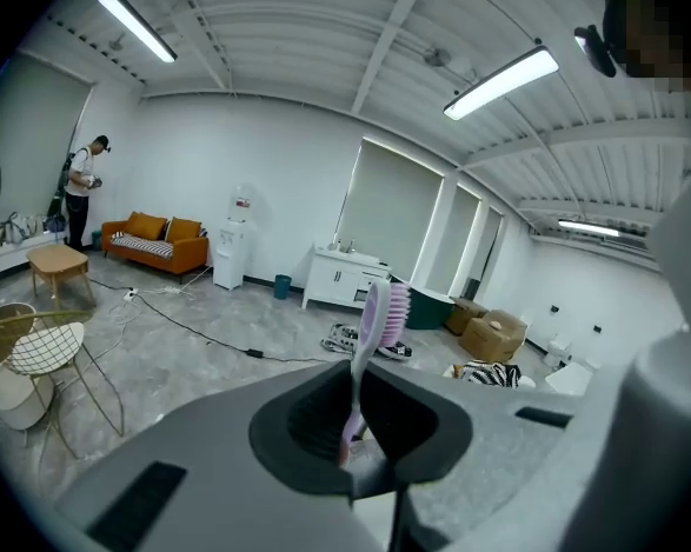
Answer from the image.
The straight-line distance between the spot at pixel x=491, y=253 and the white cabinet at x=346, y=277 is 11.0 feet.
The distance between the lens and the white cabinet at x=346, y=277 is 7.0 feet.
The depth of the spot at pixel x=463, y=260 is 10.0 feet.
From the viewpoint of this photo, the spot at pixel x=357, y=217 is 8.2 feet away.
